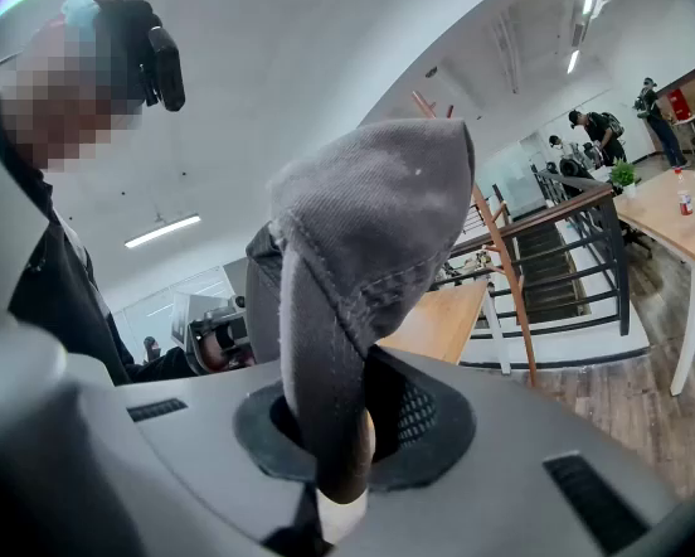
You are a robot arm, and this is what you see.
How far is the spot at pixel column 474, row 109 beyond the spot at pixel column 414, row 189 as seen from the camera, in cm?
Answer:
256.0
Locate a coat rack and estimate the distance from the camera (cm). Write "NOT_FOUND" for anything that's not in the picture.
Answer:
column 506, row 264, 53.4 cm
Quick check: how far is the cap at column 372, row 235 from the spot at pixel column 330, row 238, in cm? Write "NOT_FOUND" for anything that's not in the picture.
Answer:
1.7
